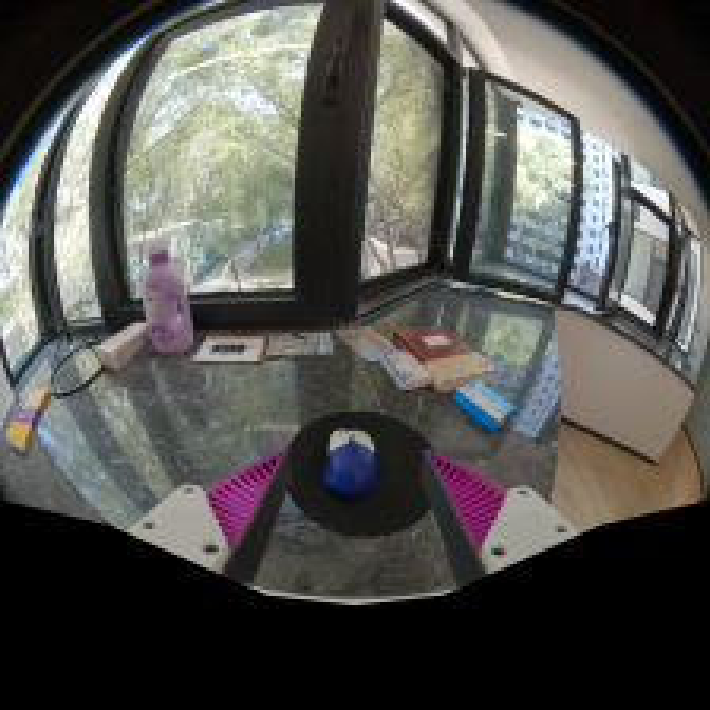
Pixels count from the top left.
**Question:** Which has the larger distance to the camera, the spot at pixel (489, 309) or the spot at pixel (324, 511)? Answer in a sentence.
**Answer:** I think the spot at pixel (489, 309).

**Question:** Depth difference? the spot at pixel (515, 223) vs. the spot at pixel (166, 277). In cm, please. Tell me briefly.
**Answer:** About 55.4 centimetres.

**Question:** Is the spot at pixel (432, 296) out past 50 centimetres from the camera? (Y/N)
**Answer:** Y.

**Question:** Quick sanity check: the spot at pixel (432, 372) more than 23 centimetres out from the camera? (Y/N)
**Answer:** Y.

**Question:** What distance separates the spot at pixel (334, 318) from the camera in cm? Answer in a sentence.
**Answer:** The depth is 69.8 centimetres.

